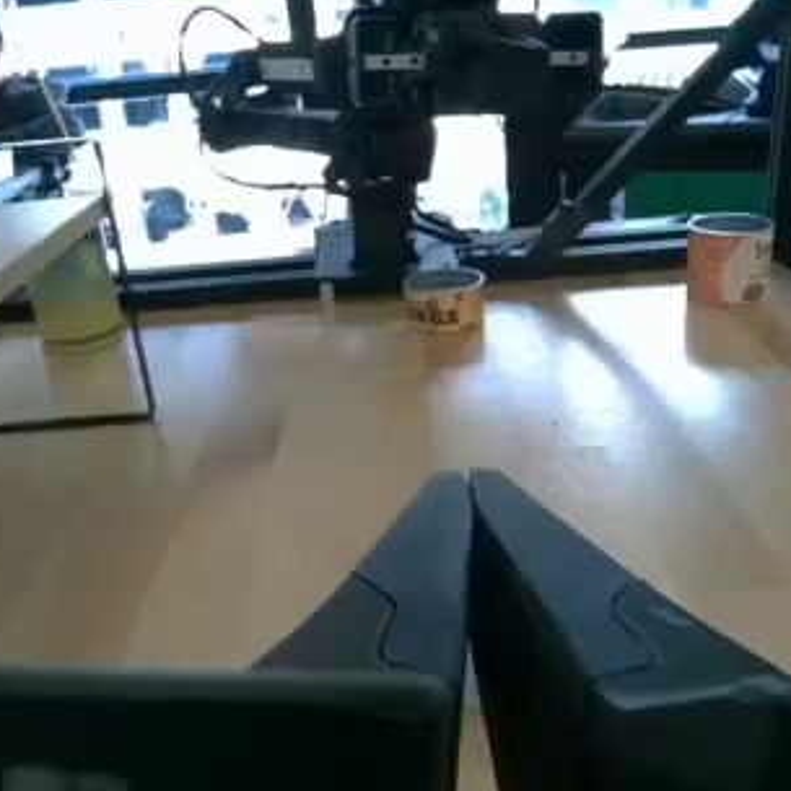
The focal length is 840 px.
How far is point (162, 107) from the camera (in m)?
3.235
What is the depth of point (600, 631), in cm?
6.5
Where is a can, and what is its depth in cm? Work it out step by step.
Pixel: (730, 237)
Endpoints: (688, 259), (771, 259)
Size in the image = 771 − 688 = 83 px
Physical size ≈ 6.1 cm
Distance from the camera = focal length × physical size / size in the image = 840 × 6.1 / 83 = 61.7 cm
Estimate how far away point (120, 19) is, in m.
2.982
